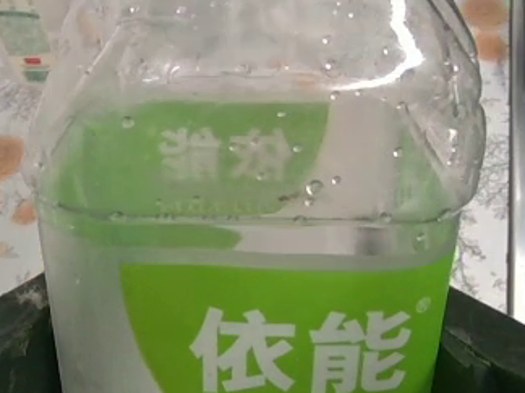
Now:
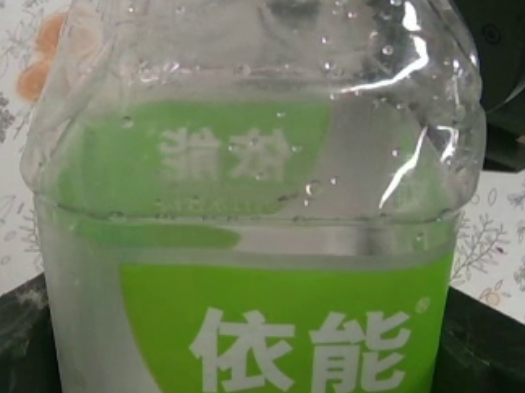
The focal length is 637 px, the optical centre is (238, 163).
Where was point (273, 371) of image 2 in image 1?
moved
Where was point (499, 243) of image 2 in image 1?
hidden
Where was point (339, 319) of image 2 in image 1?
moved
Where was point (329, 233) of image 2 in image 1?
moved
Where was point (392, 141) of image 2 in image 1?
moved
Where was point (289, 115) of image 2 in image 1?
moved
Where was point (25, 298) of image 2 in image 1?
on the gripper
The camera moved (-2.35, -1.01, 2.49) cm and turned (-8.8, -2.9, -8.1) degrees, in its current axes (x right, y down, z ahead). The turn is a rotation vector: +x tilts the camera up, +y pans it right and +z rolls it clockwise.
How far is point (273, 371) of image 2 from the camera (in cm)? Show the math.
Same point in image 1: it moved, so can't triangulate
Estimated depth ~ 7.3 cm
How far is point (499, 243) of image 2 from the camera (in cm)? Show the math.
Same point in image 1: hidden, so can't triangulate
Estimated depth ~ 38.3 cm
